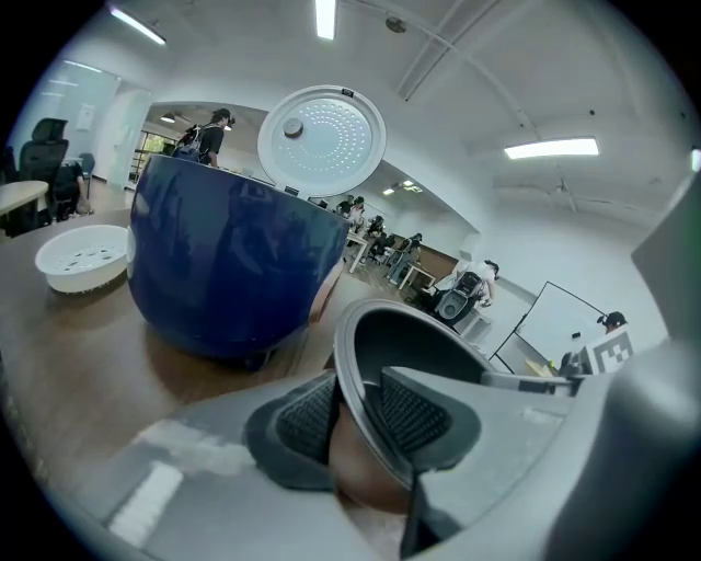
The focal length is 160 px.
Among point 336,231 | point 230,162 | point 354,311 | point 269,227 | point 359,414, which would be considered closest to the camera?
point 359,414

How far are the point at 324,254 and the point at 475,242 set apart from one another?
3.950 m

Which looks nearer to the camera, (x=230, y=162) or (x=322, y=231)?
(x=322, y=231)

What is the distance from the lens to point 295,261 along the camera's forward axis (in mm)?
137

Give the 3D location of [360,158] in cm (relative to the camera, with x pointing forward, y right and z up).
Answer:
(28.7, 1.0, 26.1)

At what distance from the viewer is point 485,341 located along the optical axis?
2.256 metres

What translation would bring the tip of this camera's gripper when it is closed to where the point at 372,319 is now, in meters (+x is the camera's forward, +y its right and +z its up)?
(0.046, 0.008, 0.022)

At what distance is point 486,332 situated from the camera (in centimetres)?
229.7

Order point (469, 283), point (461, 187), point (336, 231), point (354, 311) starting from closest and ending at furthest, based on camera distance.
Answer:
1. point (354, 311)
2. point (336, 231)
3. point (469, 283)
4. point (461, 187)

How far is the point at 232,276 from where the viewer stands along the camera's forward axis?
4.40 inches

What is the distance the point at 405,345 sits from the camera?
18.3 centimetres

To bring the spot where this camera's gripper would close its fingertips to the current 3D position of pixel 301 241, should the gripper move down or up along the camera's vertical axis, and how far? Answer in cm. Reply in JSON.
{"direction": "up", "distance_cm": 9.1}

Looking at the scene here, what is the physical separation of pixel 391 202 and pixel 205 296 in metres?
5.749

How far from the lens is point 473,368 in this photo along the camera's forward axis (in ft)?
0.525

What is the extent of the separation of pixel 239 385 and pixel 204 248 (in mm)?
159

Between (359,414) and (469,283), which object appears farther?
(469,283)

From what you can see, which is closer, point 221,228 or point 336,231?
point 221,228

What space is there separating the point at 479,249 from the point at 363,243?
2409mm

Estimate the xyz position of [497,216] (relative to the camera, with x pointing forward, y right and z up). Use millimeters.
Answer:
(2628, 2918, 1445)

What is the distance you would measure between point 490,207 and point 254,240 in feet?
13.549

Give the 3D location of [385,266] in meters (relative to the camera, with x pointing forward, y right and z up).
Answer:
(5.623, 1.008, 0.678)

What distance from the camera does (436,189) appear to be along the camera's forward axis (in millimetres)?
2502

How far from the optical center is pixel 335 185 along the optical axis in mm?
300

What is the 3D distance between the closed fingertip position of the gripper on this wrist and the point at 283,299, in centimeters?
9.2

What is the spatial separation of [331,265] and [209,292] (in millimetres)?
121

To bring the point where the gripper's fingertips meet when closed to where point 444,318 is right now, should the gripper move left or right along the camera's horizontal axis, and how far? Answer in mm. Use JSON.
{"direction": "right", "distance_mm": 1319}

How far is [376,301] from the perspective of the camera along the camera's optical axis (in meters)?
0.159
